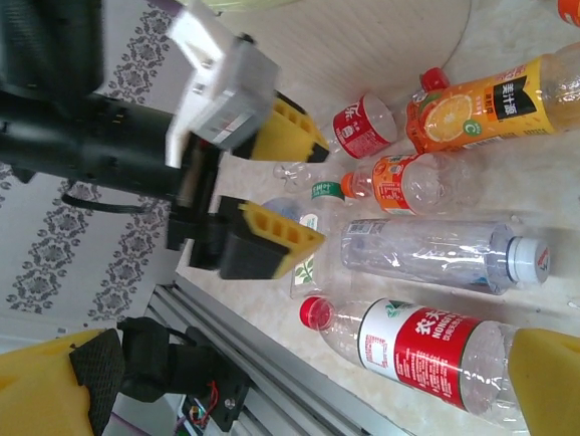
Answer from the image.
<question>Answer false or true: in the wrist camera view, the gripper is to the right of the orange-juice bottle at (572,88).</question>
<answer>false</answer>
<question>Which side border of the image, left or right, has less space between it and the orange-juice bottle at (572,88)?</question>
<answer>right</answer>
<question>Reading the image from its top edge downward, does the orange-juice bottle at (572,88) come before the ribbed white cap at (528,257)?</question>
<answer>yes</answer>
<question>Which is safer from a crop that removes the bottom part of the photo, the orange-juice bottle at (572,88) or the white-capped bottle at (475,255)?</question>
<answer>the orange-juice bottle</answer>
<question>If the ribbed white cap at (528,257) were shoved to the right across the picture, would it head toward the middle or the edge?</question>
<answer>the edge</answer>
